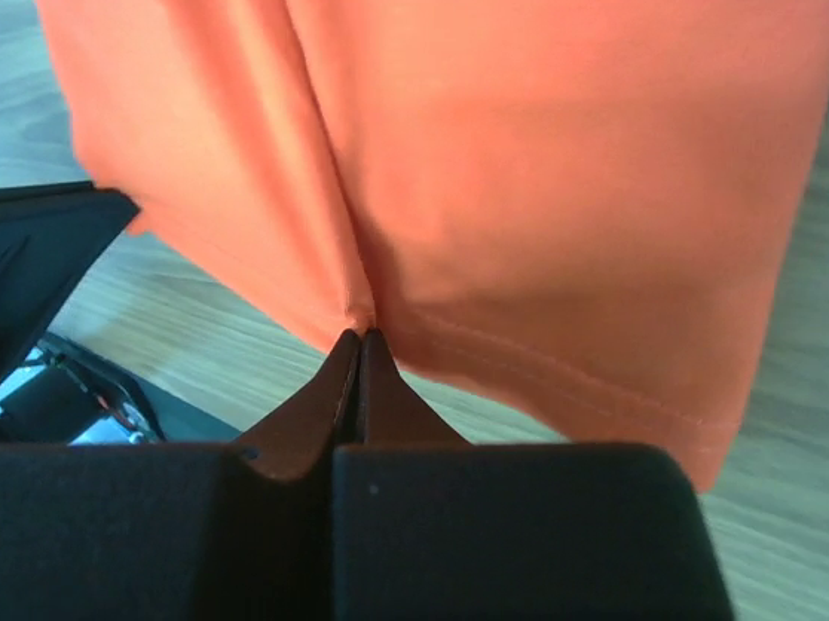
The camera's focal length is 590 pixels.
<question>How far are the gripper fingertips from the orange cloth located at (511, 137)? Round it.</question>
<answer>3 in</answer>
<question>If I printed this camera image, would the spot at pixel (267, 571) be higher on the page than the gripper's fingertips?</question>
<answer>no</answer>
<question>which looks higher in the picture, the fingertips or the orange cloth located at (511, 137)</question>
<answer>the orange cloth located at (511, 137)</answer>
